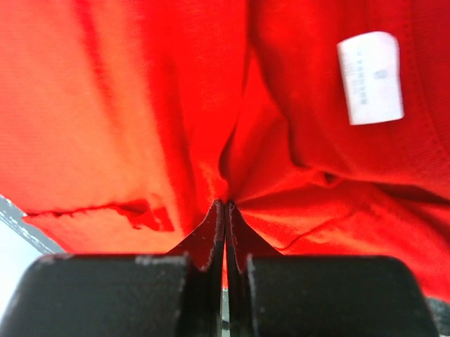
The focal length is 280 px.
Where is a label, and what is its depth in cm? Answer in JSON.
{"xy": [370, 78], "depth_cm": 9.5}
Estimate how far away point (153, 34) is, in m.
0.12
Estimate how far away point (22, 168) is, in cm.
32.2
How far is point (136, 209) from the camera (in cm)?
25.1
